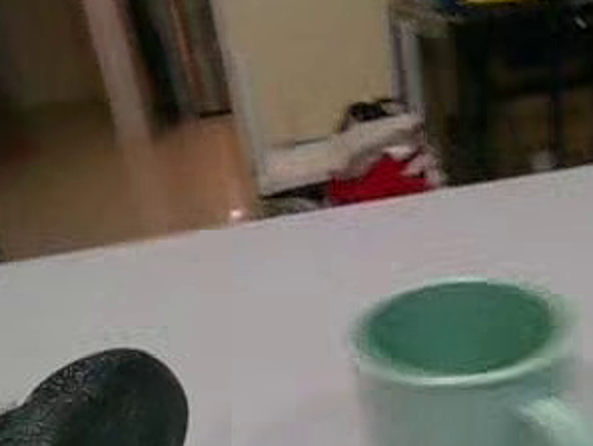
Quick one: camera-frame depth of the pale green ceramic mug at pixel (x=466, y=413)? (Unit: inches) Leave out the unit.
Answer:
10.6
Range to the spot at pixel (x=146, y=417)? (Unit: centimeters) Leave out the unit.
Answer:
9.0
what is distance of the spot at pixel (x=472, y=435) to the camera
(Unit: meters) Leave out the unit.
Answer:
0.271
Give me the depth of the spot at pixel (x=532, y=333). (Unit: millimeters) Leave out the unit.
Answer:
311
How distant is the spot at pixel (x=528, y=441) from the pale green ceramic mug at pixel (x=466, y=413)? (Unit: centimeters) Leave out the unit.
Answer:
2.4
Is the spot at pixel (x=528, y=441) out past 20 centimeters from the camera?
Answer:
yep
